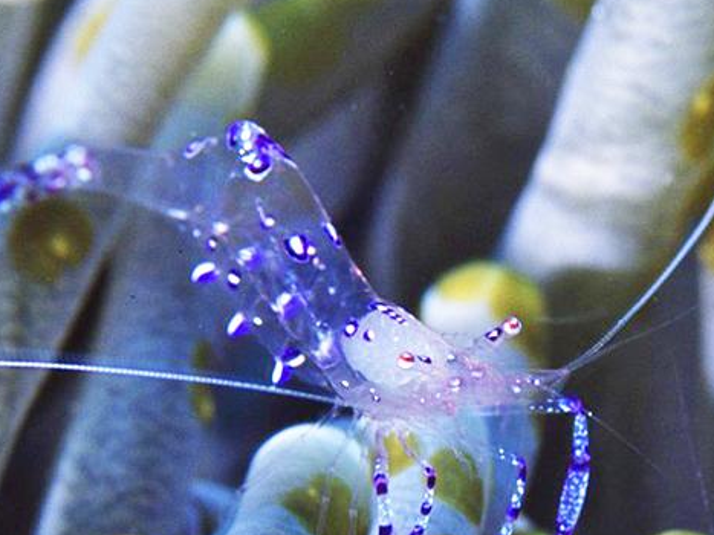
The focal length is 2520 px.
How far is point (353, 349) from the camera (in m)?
0.079
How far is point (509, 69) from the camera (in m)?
0.085
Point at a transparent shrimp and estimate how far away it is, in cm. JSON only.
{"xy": [318, 320], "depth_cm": 8.1}
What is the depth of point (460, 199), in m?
0.087
